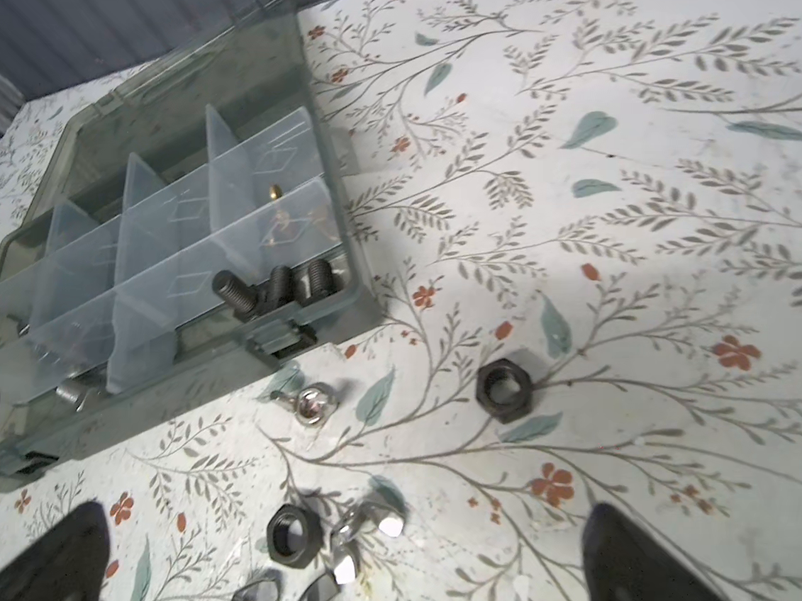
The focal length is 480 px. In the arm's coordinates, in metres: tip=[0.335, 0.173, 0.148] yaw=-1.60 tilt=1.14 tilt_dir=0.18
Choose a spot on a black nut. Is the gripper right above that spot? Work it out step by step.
Black nut: pixel (500, 380)
Going straight down, the gripper lands at: (485, 583)
Error right in the image ≈ 0.020 m
Error up in the image ≈ 0.077 m
Image right, in the arm's axes = (cos(yaw), sin(yaw)) = (cos(-1.60), sin(-1.60)) = (-0.029, -1.000)
Image up, in the arm's axes = (-sin(yaw), cos(yaw)) = (1.000, -0.029)
Move = error right × image right + error up × image up = 0.020 × (-0.029, -1.000) + 0.077 × (1.000, -0.029) = (0.076, -0.022) m
Goal = tip + move = (0.335, 0.173) + (0.076, -0.022) = (0.411, 0.151) m
Distance to move = √(0.076² + (-0.022)²) = 0.079 m
Lined up (within 0.02 m)? 0.079 ≥ 0.02, so no
